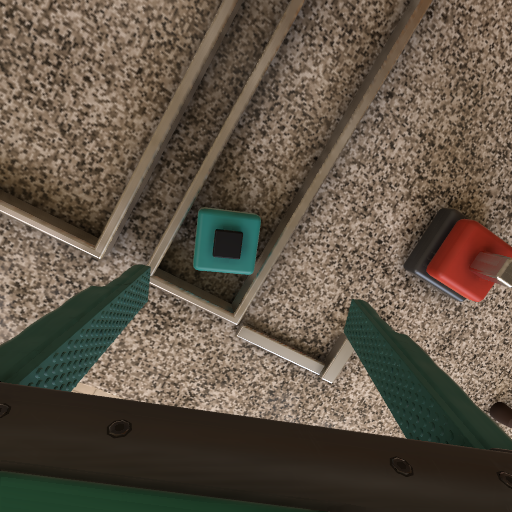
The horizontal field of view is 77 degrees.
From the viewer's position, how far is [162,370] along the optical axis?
1.281 feet

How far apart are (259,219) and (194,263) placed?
0.261ft

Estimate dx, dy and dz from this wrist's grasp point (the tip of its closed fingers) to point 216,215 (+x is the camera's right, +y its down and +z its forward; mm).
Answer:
(-35, -68, 108)

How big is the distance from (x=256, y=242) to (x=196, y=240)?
61 mm

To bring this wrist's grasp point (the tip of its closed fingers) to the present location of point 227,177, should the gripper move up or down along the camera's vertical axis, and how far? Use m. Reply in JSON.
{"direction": "up", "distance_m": 0.114}

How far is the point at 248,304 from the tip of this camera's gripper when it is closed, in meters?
0.153

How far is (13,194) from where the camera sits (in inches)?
12.68

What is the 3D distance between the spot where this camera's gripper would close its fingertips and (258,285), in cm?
14.8

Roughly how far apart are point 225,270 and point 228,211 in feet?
0.197

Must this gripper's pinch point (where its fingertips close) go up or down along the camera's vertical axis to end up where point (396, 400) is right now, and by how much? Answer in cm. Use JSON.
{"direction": "down", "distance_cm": 3.3}

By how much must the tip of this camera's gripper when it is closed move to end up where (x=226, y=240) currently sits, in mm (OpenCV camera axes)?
(-25, -43, 108)

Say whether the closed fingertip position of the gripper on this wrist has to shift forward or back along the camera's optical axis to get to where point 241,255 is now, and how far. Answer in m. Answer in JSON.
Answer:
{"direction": "forward", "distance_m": 0.121}

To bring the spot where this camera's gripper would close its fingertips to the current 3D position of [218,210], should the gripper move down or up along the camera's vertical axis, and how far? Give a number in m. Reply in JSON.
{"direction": "up", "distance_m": 0.073}

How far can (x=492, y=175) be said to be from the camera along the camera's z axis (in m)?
0.403

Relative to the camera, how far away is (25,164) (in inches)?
12.51

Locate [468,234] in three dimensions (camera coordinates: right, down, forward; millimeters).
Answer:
(235, -24, 354)

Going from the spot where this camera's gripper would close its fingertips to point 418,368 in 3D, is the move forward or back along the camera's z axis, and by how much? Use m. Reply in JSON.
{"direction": "back", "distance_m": 0.076}

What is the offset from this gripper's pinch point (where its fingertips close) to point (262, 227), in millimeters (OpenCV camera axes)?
(11, -61, 164)

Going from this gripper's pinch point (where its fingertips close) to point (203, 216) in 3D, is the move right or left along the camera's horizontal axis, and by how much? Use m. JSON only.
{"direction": "left", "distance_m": 0.047}

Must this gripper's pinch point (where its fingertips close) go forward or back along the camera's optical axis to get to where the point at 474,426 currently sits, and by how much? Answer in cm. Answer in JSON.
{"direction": "back", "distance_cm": 10.6}
